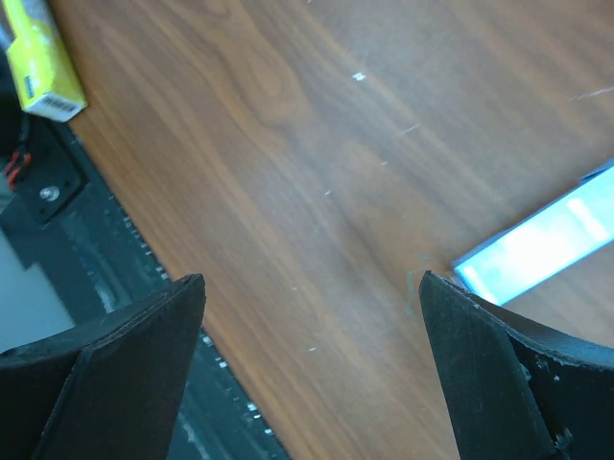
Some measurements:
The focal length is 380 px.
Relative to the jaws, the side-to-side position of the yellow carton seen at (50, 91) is 22.6cm to the left.
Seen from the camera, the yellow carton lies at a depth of 32.0cm.
